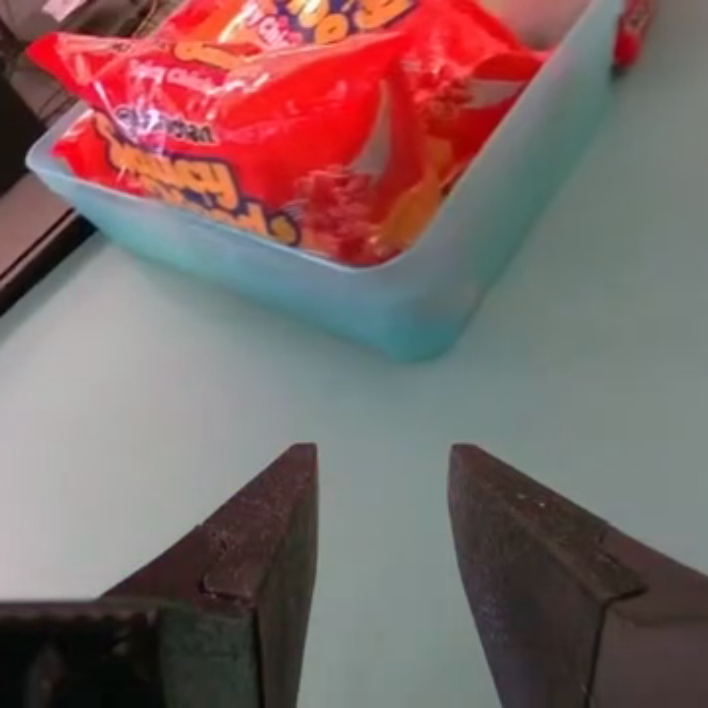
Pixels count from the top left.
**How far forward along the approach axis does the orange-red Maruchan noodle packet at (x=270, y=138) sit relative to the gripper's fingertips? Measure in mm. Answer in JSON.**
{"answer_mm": 130}

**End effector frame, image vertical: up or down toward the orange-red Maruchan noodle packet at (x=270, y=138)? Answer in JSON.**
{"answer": "up"}

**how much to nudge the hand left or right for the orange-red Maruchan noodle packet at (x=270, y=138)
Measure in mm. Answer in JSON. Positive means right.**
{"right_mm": -29}

